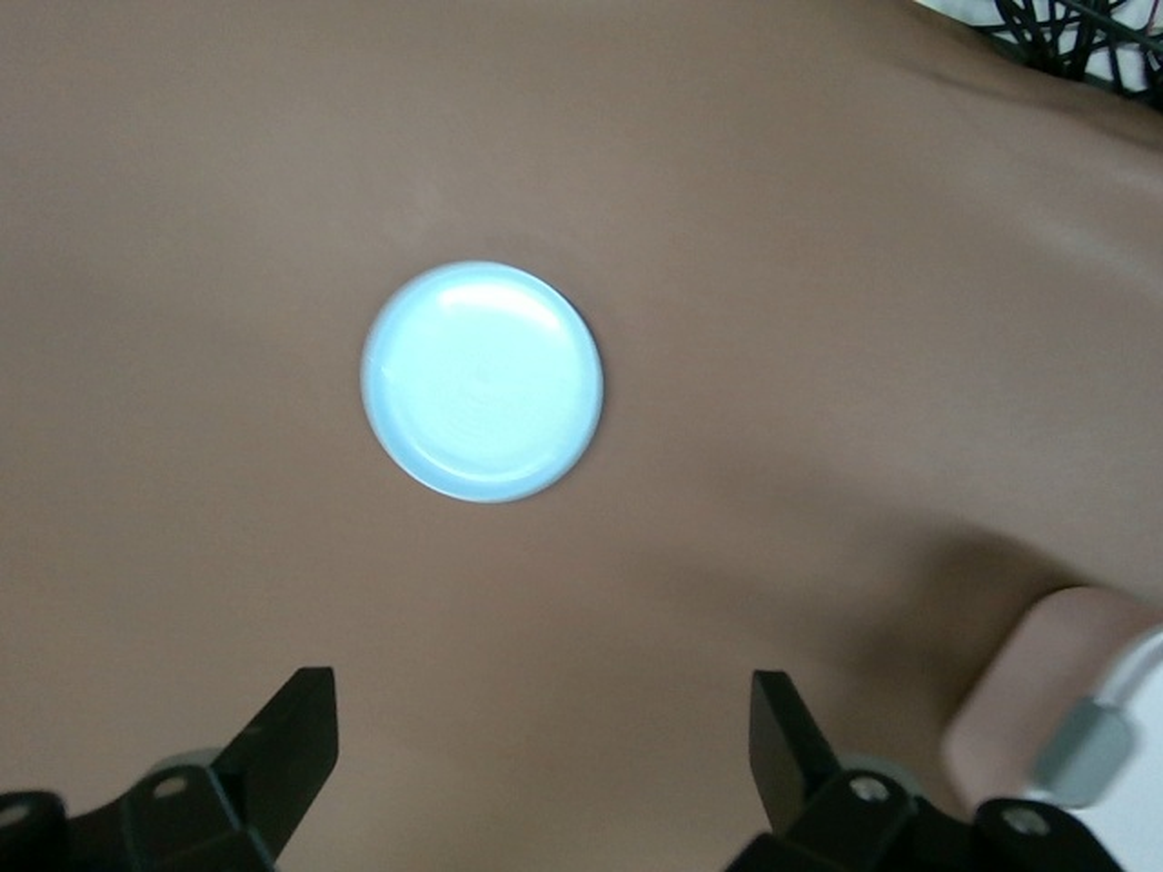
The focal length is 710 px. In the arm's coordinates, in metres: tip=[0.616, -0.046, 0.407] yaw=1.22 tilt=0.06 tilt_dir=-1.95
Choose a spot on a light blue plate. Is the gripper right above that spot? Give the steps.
Light blue plate: at (482, 367)
Going straight down, the gripper lands at: (606, 477)
Gap right in the picture ≈ -0.097 m
Gap up in the picture ≈ 0.089 m
Picture right, in the arm's axes = (cos(yaw), sin(yaw)) = (cos(1.22), sin(1.22)) = (0.344, 0.939)
Picture up, in the arm's axes = (-sin(yaw), cos(yaw)) = (-0.939, 0.344)
Move = gap right × picture right + gap up × picture up = -0.097 × (0.344, 0.939) + 0.089 × (-0.939, 0.344) = (-0.117, -0.060) m
Target = tip + move = (0.616, -0.046) + (-0.117, -0.060) = (0.499, -0.106) m
Distance to move = √((-0.117)² + (-0.060)²) = 0.131 m
Lined up (within 0.02 m)? 0.131 ≥ 0.02, so no
